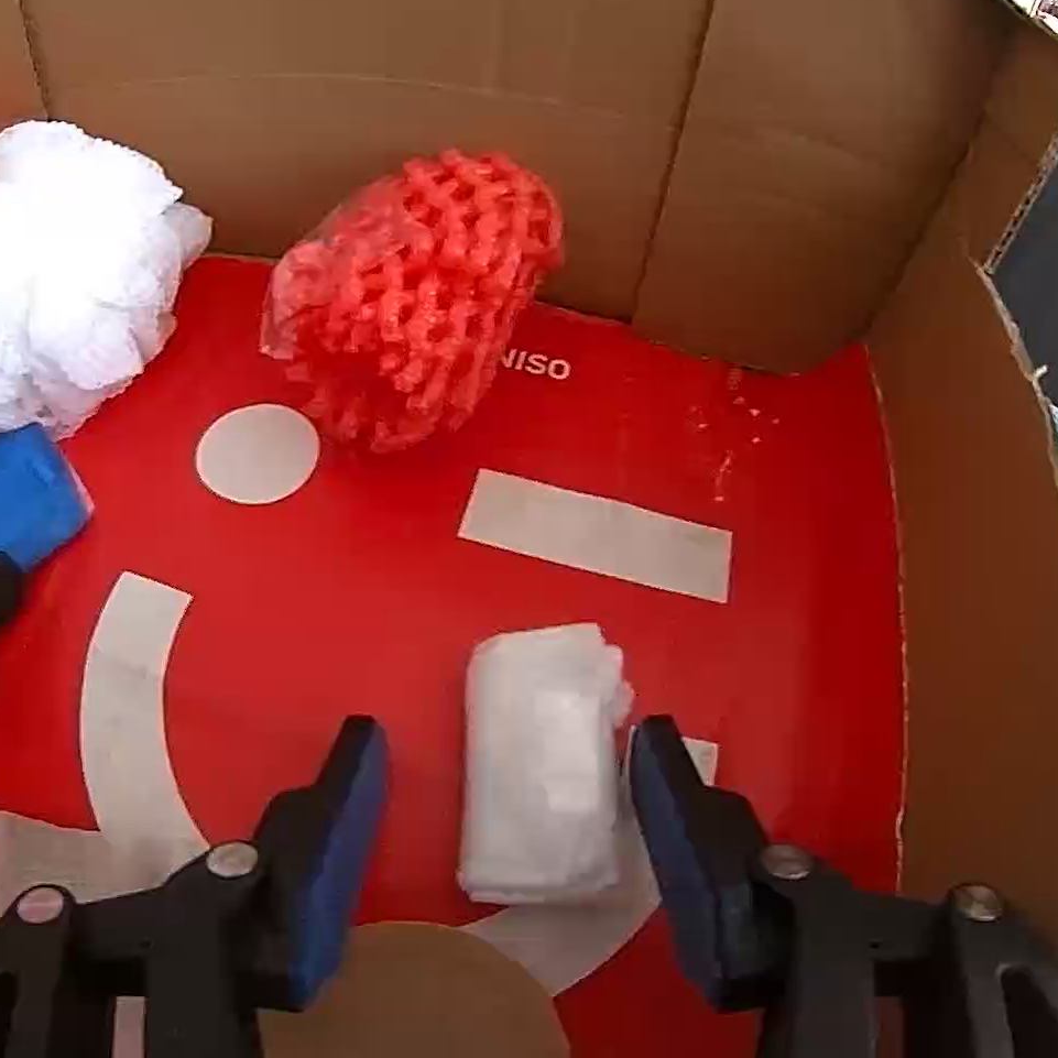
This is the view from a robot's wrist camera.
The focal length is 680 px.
Prompt: Grasp planning: width of the white cloth near 549,700?
a) 4.8cm
b) 8.4cm
c) 1.5cm
d) 2.7cm
Response: d

Prompt: Quick one: depth of the white cloth near 549,700?
a) 11.8cm
b) 5.9cm
c) 2.9cm
Response: a

